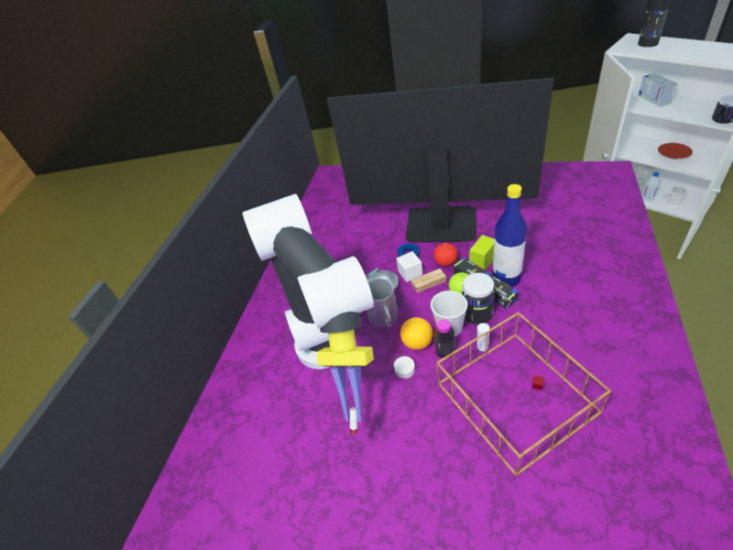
The spot at pixel [504, 287] has a depth from the camera of one hundred nineteen centimetres.
The distance from the spot at pixel [353, 275] to the jar @ [478, 298] is forty centimetres.
The straight-line distance between the cup @ [450, 309] and the bottle @ [509, 240] is twenty-three centimetres.
Measured in 3D, the distance from the spot at pixel [651, 76] to the spot at pixel [404, 467] is two hundred thirty-six centimetres.
The front-to-back separation from the spot at pixel [404, 467] back to the bottle @ [509, 240] is eighteen centimetres.
Comparing how far the spot at pixel [651, 76] and the cup @ [450, 309] are from the camera, the nearer is the cup @ [450, 309].
Comparing how far the spot at pixel [353, 275] and the jar @ [478, 298] are from the camera, the nearer is the spot at pixel [353, 275].
